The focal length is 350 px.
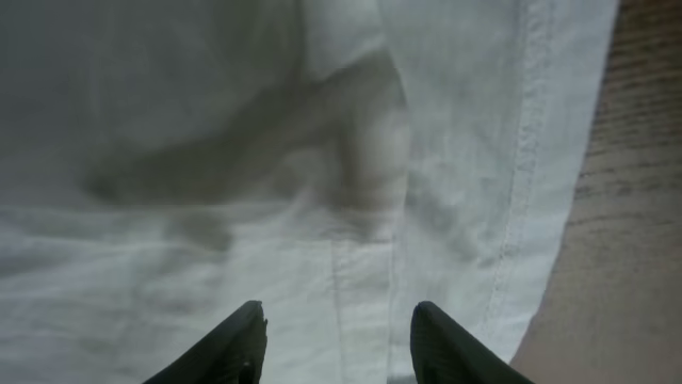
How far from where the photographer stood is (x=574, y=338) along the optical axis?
141 mm

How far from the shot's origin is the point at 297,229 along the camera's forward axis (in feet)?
0.387

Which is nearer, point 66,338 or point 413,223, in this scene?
point 413,223

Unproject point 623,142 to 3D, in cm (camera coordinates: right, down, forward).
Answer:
(7.9, -1.3, 9.4)

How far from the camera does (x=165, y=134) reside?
102 mm

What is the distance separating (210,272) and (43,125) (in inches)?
2.80

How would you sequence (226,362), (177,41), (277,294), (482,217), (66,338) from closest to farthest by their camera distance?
(226,362)
(177,41)
(482,217)
(277,294)
(66,338)

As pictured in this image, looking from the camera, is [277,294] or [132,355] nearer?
[277,294]

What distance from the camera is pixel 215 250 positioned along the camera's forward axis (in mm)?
126

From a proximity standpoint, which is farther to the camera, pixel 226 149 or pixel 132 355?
pixel 132 355

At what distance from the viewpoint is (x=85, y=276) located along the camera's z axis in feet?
0.454

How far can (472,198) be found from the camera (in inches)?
4.23

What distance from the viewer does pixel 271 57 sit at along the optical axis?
0.087 m

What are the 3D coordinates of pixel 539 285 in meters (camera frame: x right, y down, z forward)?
(0.074, 0.035, 0.126)

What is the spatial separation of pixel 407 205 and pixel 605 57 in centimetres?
6.3

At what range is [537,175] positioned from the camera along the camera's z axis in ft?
0.333

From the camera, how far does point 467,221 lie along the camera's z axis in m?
0.112

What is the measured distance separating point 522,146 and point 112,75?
115mm

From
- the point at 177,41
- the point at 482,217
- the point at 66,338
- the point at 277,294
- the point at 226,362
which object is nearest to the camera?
the point at 226,362

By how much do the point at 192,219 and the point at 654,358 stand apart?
0.196 metres

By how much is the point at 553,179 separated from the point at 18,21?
15.1 cm

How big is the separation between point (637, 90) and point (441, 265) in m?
0.075

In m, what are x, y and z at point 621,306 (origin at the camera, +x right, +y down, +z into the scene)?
(0.107, 0.044, 0.129)
